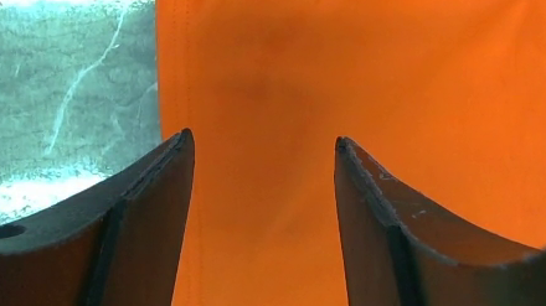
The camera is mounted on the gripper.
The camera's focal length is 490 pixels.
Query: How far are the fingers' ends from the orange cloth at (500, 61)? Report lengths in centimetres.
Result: 20.7 centimetres.
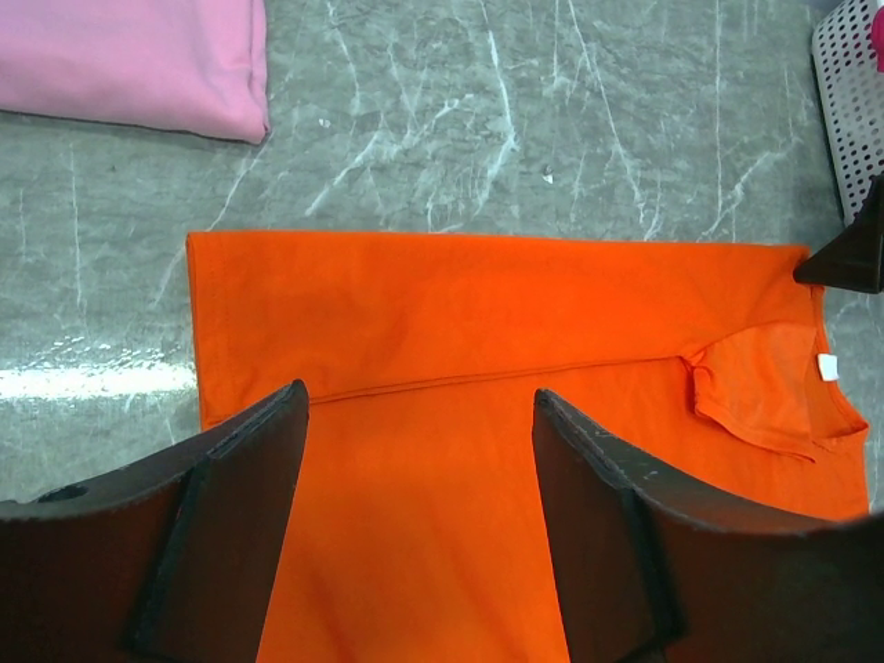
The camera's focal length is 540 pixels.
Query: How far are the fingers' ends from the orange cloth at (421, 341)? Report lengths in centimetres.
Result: 19.5 centimetres.
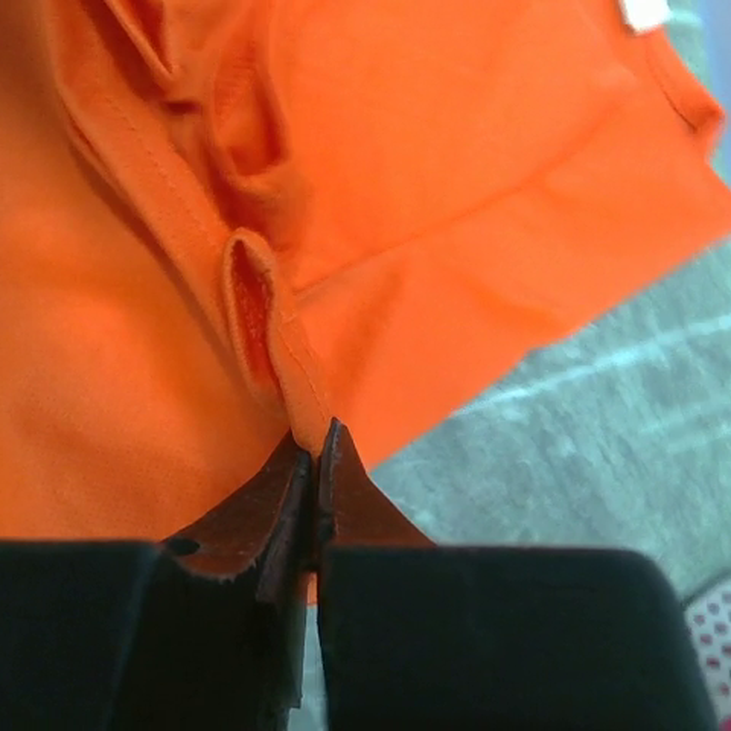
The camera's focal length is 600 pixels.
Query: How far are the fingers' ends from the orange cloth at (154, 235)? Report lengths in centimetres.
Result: 8.4 centimetres.
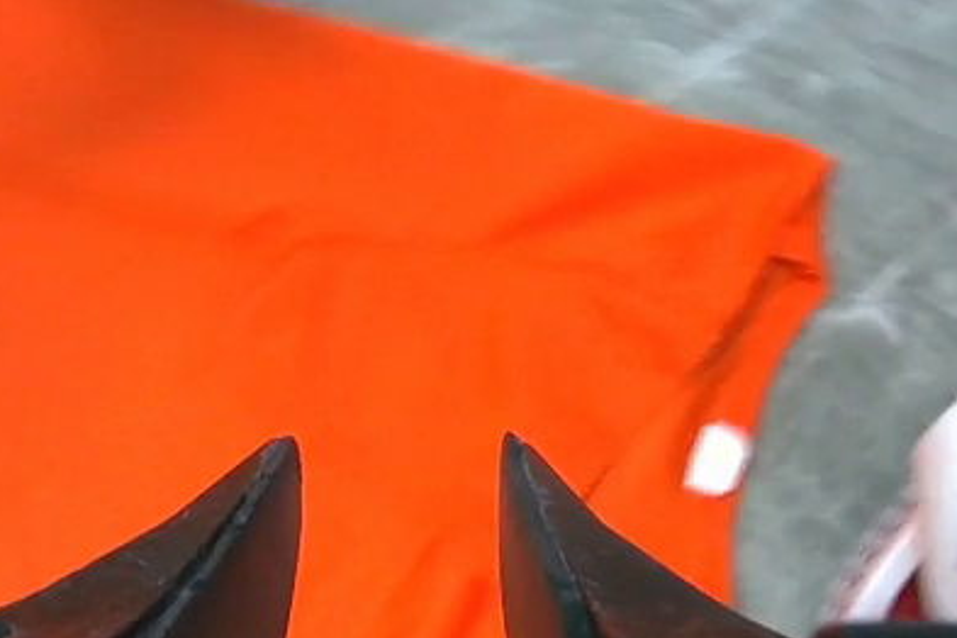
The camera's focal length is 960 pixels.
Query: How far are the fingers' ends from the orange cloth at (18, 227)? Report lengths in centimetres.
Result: 30.1 centimetres.
